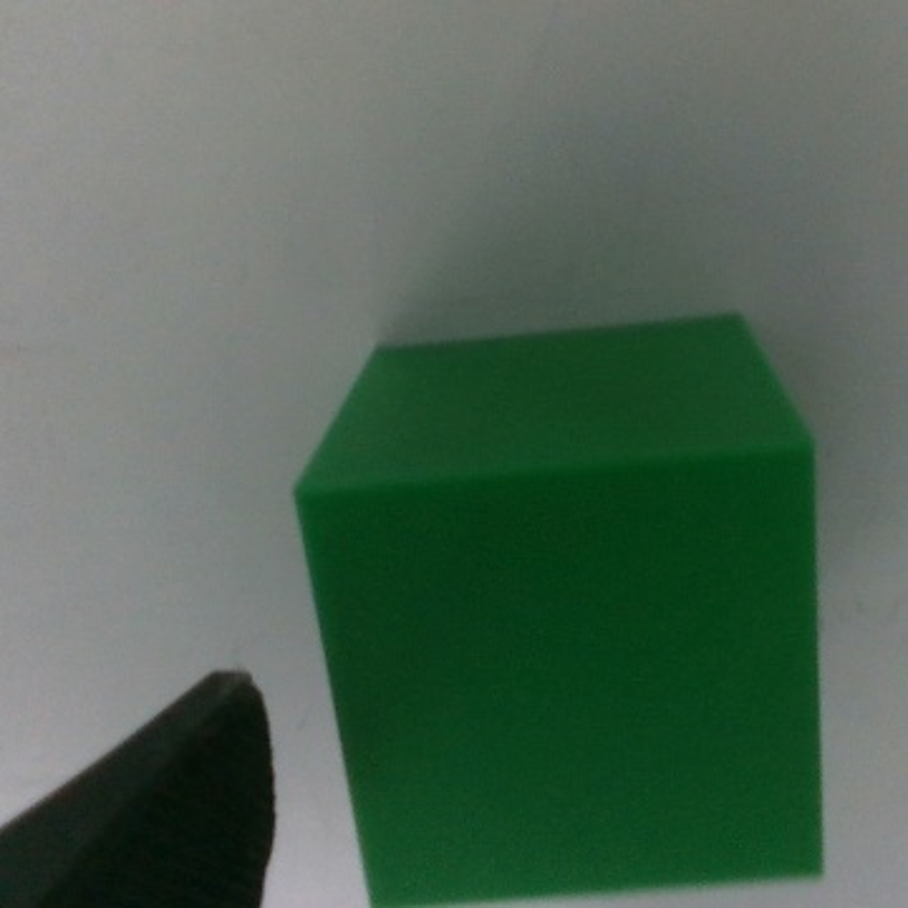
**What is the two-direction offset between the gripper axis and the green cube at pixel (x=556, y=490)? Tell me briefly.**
Move 0.5 cm left and 3.2 cm up to align with the green cube at pixel (x=556, y=490).

